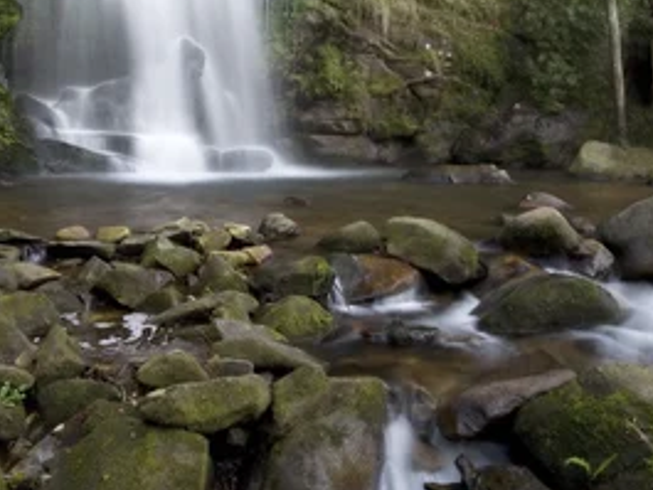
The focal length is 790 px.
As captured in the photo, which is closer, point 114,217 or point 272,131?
point 114,217

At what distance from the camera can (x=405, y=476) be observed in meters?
3.62

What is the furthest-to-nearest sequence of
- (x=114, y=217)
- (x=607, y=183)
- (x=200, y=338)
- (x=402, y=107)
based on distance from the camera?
1. (x=402, y=107)
2. (x=607, y=183)
3. (x=114, y=217)
4. (x=200, y=338)

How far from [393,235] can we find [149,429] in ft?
11.4

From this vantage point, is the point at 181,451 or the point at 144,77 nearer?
the point at 181,451

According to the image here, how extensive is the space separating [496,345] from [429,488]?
5.48 ft

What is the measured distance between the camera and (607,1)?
47.8ft

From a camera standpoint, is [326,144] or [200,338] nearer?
[200,338]

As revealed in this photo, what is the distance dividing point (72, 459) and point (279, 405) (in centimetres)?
89

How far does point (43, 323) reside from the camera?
15.0 feet

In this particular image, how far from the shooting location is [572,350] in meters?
4.93

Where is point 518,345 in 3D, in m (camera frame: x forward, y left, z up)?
(4.99, -1.21, -0.63)

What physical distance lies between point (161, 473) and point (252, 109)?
11.8 metres

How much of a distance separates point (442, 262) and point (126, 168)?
23.8ft

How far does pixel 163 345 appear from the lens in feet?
15.0

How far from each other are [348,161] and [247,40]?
2943 millimetres

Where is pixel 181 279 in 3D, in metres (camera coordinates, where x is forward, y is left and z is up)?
(5.78, 1.05, -0.24)

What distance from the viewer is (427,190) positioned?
37.9ft

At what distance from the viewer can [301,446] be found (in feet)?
11.4

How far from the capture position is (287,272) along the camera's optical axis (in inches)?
227

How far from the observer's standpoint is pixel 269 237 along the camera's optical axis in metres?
7.34

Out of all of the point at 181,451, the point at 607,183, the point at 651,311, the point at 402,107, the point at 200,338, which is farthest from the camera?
the point at 402,107

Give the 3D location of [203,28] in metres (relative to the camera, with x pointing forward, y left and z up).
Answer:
(14.23, 2.24, 3.97)
